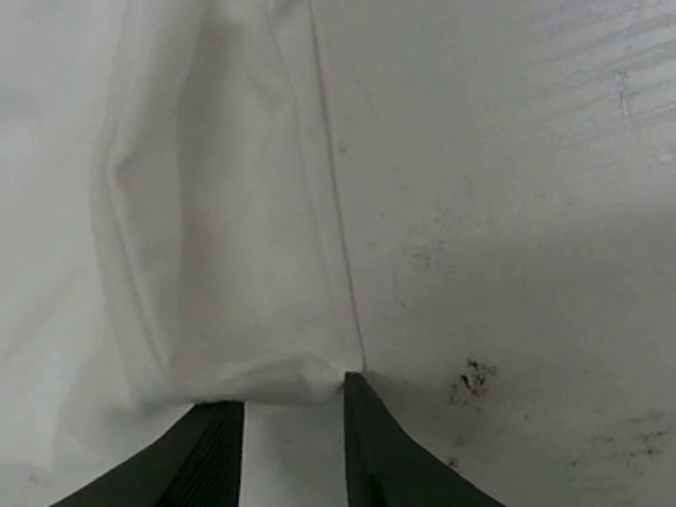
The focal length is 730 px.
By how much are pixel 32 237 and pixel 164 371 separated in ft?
0.20

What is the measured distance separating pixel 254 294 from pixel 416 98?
0.05 metres

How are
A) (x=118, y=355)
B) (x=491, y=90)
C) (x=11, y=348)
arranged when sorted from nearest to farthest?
(x=491, y=90)
(x=118, y=355)
(x=11, y=348)

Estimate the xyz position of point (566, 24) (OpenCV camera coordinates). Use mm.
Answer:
(38, -38, 125)

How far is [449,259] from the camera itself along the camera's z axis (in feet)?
0.45

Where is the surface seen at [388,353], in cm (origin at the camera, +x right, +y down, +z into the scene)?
(1.0, 2.0, 14.6)

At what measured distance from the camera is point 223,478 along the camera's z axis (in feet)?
0.38

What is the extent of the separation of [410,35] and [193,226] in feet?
0.20

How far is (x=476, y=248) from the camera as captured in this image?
135 millimetres

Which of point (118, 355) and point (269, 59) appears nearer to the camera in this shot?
point (269, 59)

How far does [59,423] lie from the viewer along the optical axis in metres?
0.19

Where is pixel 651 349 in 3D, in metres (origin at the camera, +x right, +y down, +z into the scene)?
(0.053, 0.016, 0.123)

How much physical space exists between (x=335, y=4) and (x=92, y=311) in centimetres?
9.4

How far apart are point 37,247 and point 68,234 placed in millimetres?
13

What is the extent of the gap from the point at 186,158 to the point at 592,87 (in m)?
0.08

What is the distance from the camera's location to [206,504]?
9.9 centimetres

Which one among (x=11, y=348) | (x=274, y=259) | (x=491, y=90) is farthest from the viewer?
(x=11, y=348)

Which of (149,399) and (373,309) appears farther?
(149,399)

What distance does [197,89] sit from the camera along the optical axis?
6.05 inches

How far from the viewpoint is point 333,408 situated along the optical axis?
0.494 feet

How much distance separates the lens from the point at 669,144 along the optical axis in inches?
4.69

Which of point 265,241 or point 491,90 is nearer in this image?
point 491,90

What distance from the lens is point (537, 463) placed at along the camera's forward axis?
0.440 feet
